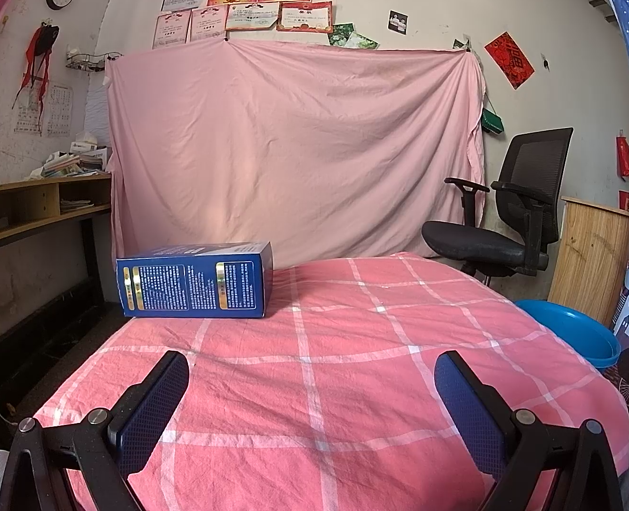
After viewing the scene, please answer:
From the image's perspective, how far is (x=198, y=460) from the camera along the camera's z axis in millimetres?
137

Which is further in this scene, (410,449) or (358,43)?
(358,43)

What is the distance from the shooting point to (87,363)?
0.212 meters

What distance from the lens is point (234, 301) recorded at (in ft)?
1.023

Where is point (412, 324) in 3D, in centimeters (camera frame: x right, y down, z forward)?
(11.0, 7.6, 30.6)

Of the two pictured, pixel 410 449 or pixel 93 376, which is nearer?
pixel 410 449

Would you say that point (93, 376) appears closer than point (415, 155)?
Yes

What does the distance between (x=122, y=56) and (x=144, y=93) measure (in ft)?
0.999

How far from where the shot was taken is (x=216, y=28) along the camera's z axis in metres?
1.074

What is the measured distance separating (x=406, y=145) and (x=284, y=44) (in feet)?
2.518

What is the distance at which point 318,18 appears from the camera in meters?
1.113

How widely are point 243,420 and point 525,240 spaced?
0.922m

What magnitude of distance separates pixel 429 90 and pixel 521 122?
0.671 metres

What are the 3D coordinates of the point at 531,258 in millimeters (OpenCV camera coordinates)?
(684, 0, 737)

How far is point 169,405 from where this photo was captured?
84 millimetres

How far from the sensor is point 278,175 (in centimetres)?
127.8

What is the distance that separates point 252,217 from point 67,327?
110.9 cm

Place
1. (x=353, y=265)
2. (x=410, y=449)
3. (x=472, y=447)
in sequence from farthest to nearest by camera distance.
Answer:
(x=353, y=265)
(x=410, y=449)
(x=472, y=447)

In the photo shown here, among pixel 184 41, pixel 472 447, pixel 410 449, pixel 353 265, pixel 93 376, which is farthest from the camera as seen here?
pixel 184 41

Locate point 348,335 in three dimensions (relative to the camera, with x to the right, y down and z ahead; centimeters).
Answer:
(3.5, 8.1, 28.9)

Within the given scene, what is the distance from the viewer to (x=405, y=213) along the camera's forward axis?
1.348 meters

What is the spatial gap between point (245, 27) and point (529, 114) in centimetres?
168.3

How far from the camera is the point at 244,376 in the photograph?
0.719 feet
